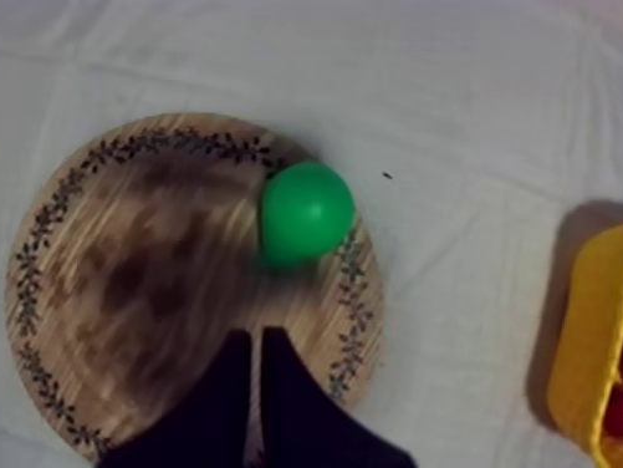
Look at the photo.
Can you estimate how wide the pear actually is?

I'd estimate 64 millimeters.

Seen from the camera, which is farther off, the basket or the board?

The board is the more distant one.

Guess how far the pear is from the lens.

312 millimeters or so.

